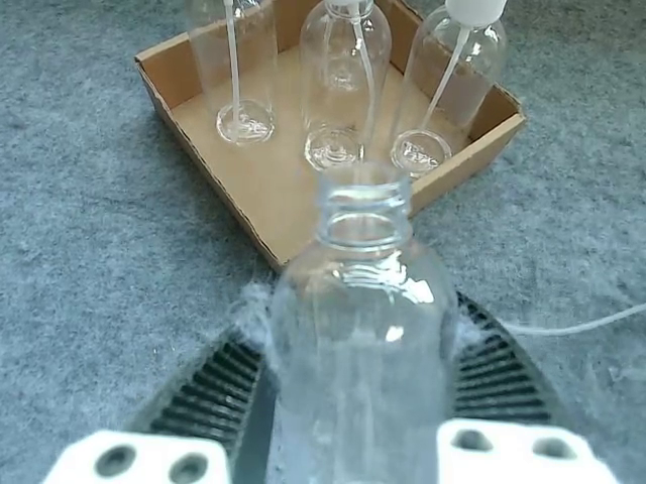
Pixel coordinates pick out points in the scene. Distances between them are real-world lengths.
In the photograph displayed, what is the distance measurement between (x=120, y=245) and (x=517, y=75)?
0.907 feet

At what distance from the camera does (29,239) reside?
24.5cm

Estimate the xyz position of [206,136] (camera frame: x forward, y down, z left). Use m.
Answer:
(0.278, -0.063, 0.071)

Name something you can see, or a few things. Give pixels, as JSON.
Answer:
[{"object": "cardboard box", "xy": [197, 141]}, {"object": "uncapped bottle", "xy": [358, 344]}]

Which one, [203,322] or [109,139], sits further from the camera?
[109,139]

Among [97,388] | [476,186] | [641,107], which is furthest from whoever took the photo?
[641,107]

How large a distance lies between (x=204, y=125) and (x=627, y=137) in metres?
0.27

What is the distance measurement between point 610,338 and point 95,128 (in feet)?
1.03

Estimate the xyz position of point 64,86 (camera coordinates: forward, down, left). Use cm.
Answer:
(29.3, -9.9, 16.6)

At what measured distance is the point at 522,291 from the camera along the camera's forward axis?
244 mm

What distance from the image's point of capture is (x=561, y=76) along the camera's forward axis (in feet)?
1.03

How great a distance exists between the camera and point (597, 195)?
0.27 meters

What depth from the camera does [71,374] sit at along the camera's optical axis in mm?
215

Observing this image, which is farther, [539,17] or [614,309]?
[539,17]

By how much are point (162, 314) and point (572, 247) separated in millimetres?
225

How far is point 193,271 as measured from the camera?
241mm

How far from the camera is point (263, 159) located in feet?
0.89

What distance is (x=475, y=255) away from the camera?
0.826 feet
